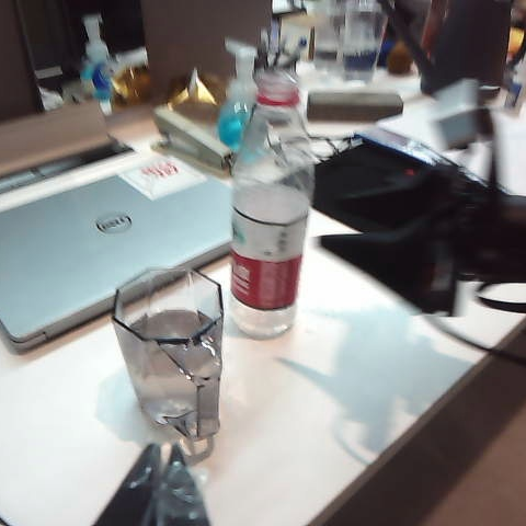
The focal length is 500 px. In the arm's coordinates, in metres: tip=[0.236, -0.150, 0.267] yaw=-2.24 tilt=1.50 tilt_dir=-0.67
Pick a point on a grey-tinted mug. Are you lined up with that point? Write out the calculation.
Grey-tinted mug: at (172, 351)
Spot straight below the gripper: below the picture
Offset right in the picture: about -0.025 m
Offset up in the picture: about 0.177 m
Picture right, in the arm's axes = (cos(yaw), sin(yaw)) = (cos(-2.24), sin(-2.24)) = (-0.620, -0.784)
Picture up, in the arm's axes = (-sin(yaw), cos(yaw)) = (0.784, -0.620)
Move = offset right * picture right + offset up * picture up = -0.025 * (-0.620, -0.784) + 0.177 * (0.784, -0.620) = (0.154, -0.090) m
Target = tip + move = (0.236, -0.150) + (0.154, -0.090) = (0.390, -0.240) m
Distance to move = sqrt(0.154^2 + (-0.090)^2) = 0.178 m
Lined up (within 0.02 m)? 0.178 >= 0.02, so no
